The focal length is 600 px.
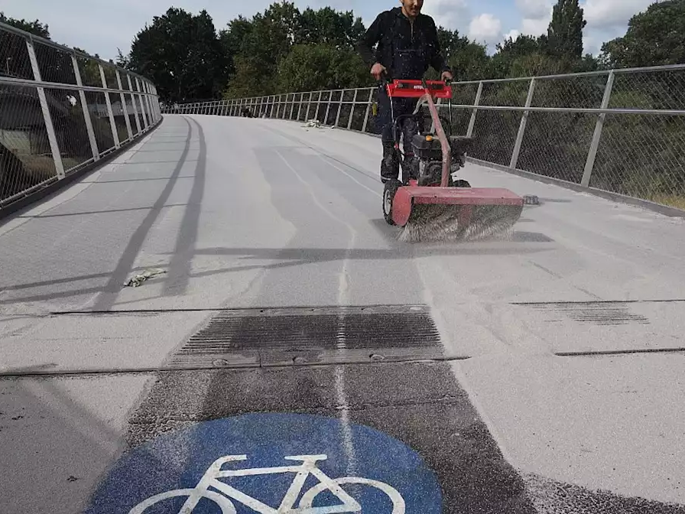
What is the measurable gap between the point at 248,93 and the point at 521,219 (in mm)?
62496

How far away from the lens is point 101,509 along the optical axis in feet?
5.59

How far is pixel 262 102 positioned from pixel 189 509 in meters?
46.6

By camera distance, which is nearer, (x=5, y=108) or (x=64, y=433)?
(x=64, y=433)

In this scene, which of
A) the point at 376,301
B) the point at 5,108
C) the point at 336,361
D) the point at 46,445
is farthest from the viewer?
the point at 5,108

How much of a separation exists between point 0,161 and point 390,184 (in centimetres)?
365

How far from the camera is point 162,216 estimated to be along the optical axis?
5571 mm

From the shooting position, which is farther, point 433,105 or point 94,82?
point 94,82

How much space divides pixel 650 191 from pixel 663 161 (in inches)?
45.6

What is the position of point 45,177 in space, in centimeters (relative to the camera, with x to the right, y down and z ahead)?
(-337, -90, 703)

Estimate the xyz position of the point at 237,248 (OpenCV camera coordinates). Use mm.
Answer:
(-773, -65, 4482)

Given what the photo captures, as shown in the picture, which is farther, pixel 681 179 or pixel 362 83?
pixel 362 83

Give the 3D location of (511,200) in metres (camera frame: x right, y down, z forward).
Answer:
(1.24, -0.42, 4.30)

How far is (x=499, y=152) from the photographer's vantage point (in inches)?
435

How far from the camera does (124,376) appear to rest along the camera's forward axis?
8.20 ft

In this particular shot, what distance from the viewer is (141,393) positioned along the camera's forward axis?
2.37 metres

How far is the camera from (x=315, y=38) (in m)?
80.1

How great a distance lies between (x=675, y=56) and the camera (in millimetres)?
45175

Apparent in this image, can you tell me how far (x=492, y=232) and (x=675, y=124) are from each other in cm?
411

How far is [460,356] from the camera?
264 cm

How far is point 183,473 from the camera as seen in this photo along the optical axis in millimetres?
1851

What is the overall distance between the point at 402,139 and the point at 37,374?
3535 millimetres

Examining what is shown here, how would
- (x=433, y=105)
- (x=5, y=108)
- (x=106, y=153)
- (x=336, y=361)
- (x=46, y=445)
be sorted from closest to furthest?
(x=46, y=445)
(x=336, y=361)
(x=433, y=105)
(x=5, y=108)
(x=106, y=153)
